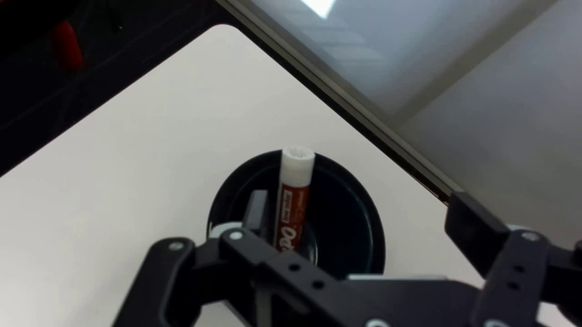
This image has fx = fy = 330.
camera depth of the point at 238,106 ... 30.2 cm.
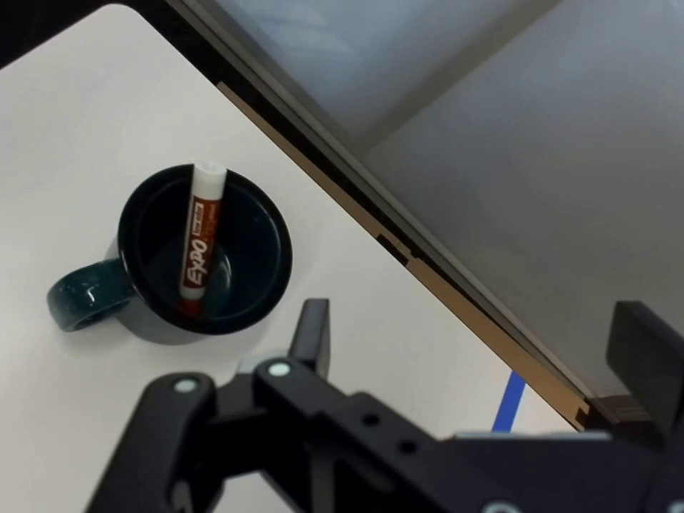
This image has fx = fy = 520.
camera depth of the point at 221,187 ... 31.3 cm.
